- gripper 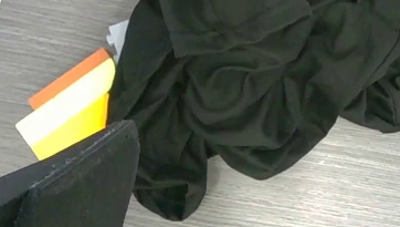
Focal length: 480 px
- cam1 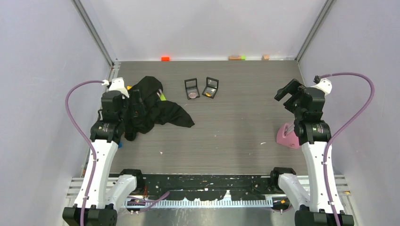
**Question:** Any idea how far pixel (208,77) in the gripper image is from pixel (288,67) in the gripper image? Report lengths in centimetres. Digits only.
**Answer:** 5.9

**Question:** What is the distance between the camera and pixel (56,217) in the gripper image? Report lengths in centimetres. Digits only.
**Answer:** 10.5

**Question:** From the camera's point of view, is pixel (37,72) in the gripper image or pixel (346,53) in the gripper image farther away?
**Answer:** pixel (37,72) in the gripper image

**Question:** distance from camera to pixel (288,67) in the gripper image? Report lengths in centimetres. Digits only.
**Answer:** 33.3

